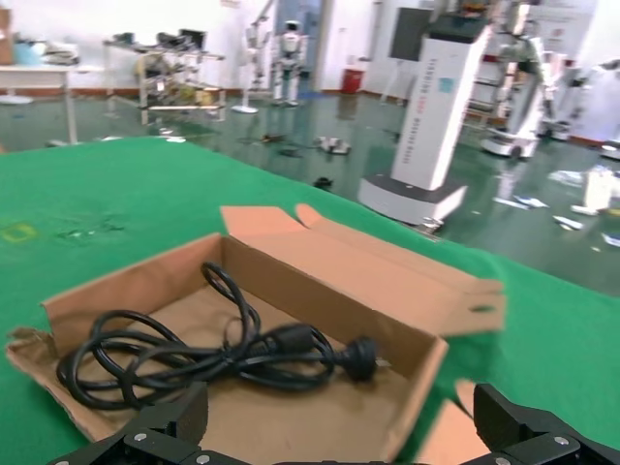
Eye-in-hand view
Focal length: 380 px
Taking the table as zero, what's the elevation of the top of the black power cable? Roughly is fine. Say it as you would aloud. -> Four centimetres
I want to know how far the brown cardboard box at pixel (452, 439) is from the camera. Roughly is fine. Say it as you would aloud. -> Twenty-three centimetres
